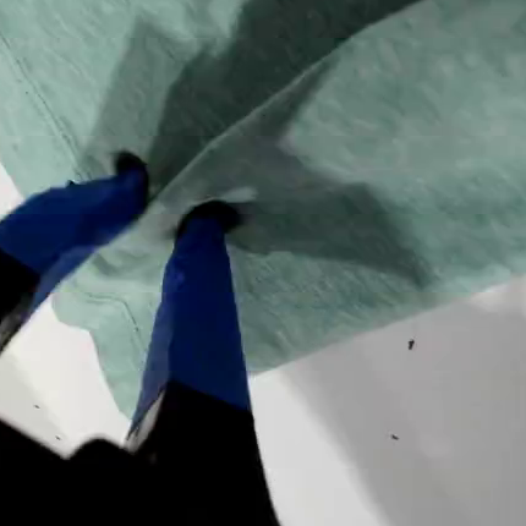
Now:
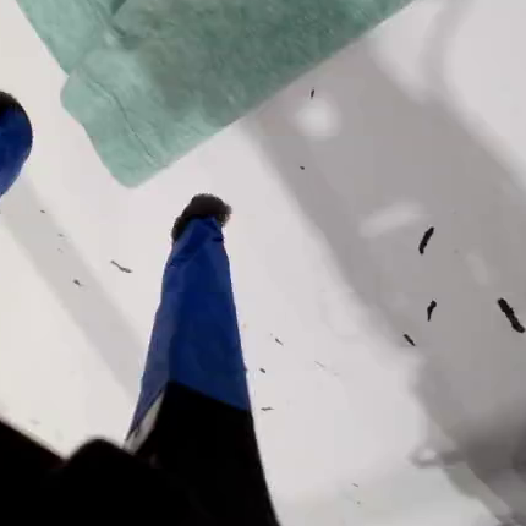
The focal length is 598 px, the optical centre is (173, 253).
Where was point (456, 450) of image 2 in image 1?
out of view
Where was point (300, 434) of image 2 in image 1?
out of view
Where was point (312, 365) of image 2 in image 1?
out of view
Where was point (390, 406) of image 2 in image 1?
out of view
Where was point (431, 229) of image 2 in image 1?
out of view
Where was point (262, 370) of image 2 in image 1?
out of view
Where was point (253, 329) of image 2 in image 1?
out of view
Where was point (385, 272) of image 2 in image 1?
out of view
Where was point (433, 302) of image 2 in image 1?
out of view
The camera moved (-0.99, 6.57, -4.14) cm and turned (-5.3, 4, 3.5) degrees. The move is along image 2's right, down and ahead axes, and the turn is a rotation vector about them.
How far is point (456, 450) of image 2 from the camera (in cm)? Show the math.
Match in image 1: out of view, so can't triangulate
Depth by eye: about 25.5 cm
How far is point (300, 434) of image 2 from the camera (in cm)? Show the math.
Match in image 1: out of view, so can't triangulate
Depth by eye: about 29.1 cm
